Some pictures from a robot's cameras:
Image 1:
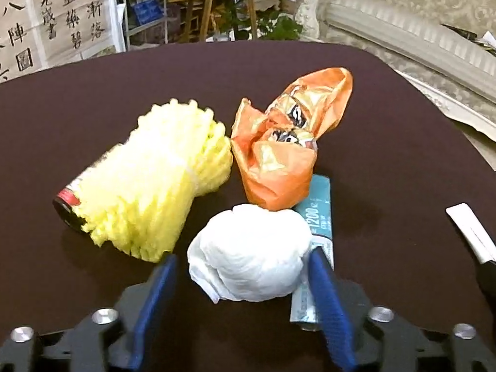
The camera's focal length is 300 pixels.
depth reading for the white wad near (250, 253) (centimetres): 10
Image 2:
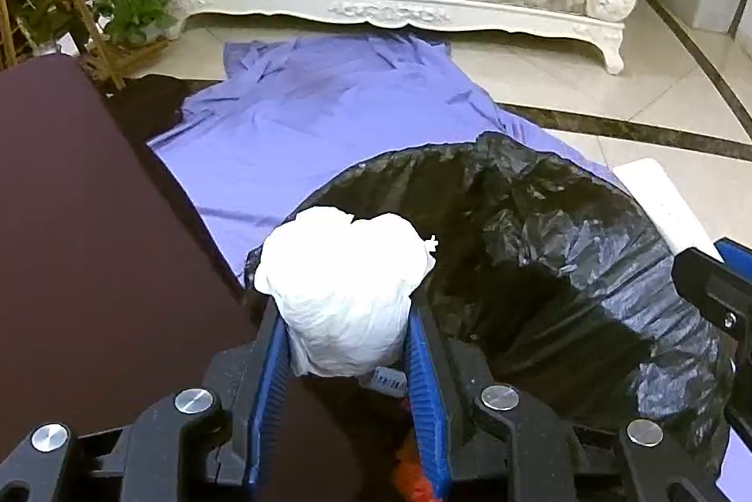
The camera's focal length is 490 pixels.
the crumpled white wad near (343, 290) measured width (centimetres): 4
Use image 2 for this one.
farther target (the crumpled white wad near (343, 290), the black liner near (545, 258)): black liner
